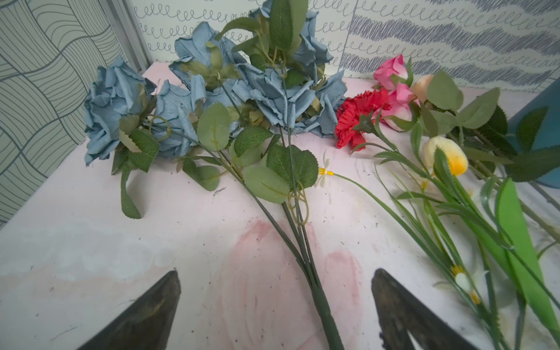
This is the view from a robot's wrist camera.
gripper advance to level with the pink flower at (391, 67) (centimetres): 28
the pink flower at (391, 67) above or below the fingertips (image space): above
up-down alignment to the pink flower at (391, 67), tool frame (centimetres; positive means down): -8
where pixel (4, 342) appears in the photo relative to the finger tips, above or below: below
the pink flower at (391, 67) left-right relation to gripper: right
